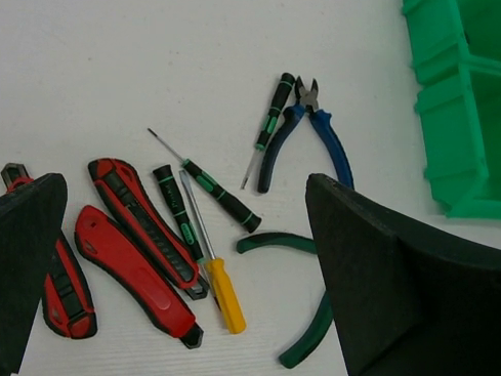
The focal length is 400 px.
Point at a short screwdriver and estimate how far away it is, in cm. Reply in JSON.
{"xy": [285, 85], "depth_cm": 45.1}
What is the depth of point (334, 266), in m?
0.119
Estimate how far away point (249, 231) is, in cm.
39.3
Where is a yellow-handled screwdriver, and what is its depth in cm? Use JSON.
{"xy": [214, 265], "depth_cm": 37.2}
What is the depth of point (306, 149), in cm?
45.2
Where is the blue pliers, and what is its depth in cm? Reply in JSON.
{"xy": [305, 96], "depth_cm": 45.4}
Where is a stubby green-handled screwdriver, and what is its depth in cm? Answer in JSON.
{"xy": [235, 208], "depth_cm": 39.2}
